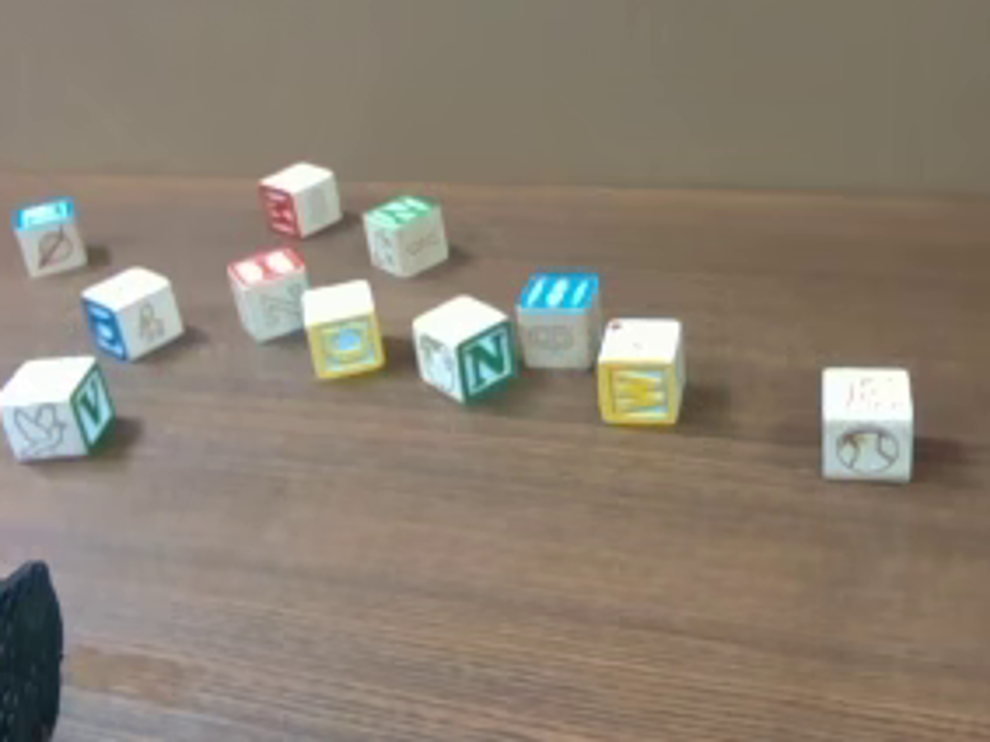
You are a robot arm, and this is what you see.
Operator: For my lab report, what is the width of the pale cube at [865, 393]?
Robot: about 3.0cm
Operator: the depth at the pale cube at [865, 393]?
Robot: about 39.8cm
